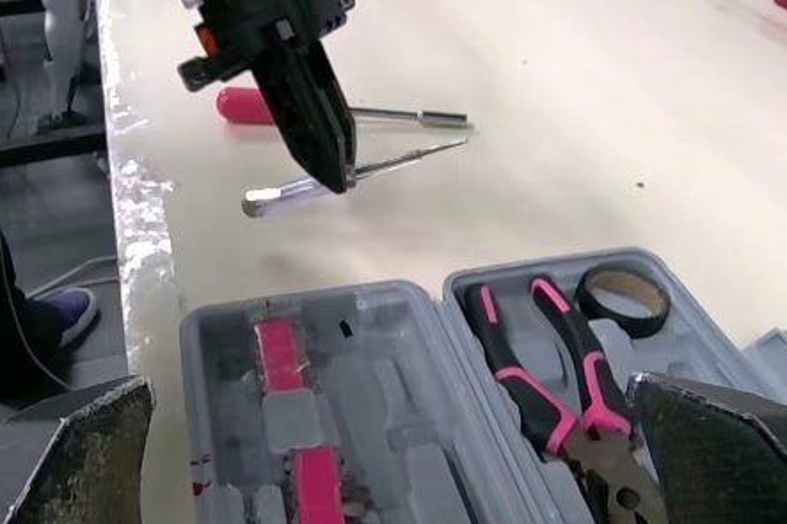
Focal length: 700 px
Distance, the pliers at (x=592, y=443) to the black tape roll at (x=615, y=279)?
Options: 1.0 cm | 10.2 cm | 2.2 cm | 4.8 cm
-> 10.2 cm
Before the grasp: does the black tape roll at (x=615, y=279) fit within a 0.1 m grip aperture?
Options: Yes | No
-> Yes
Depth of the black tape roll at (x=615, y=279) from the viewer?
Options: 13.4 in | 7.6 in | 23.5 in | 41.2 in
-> 13.4 in
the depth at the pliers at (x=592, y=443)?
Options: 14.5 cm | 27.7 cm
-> 27.7 cm
